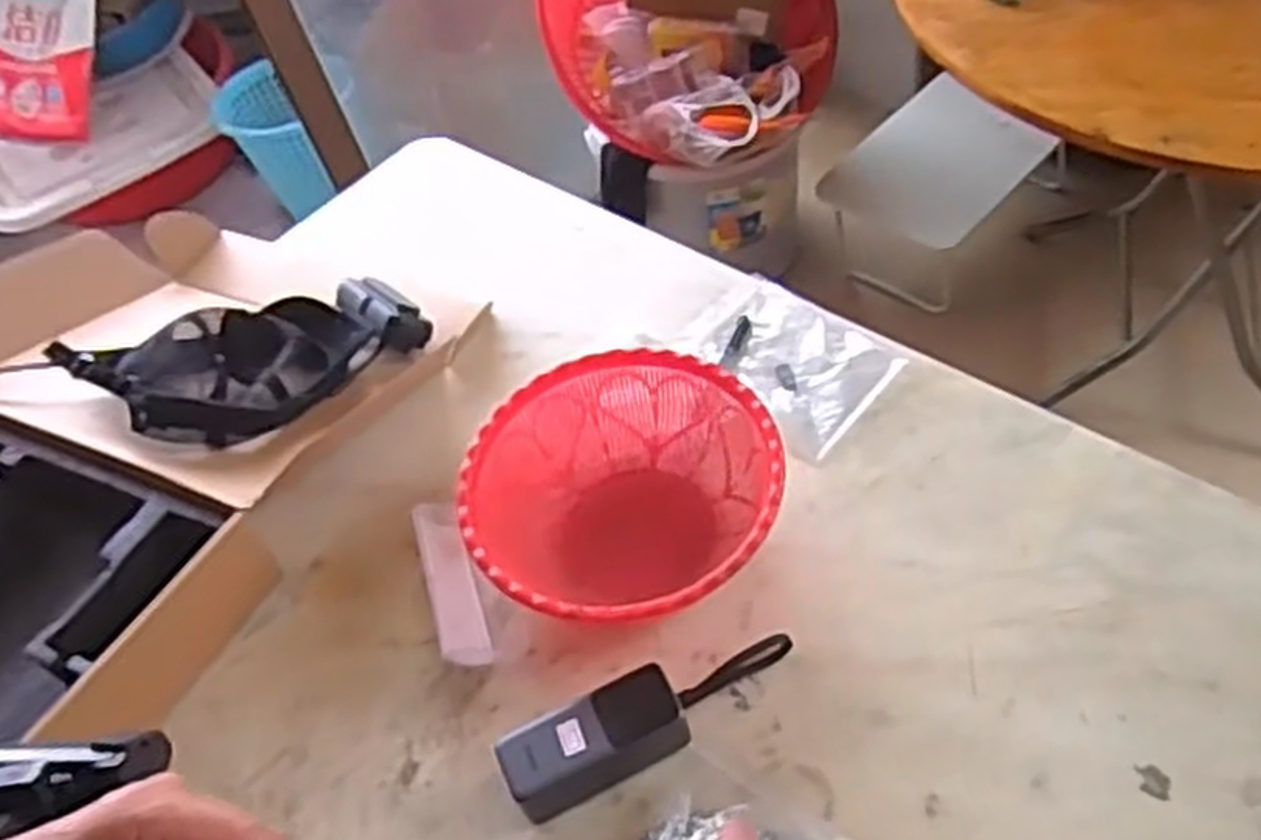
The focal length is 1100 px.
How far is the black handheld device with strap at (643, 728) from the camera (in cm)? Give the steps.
Edges: (507, 788), (793, 640)
Real span ≈ 24.3 cm
Apparent span = √((793 − 507)² + (788 − 640)²) = 322 px
Distance = focal length × real span / apparent span = 1100 × 24.3 / 322 = 83.0 cm
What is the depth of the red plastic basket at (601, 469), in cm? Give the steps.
Edges: (456, 486), (785, 486)
Real span ≈ 27.8 cm
Apparent span = 785 − 456 = 329 px
Distance = focal length × real span / apparent span = 1100 × 27.8 / 329 = 92.9 cm
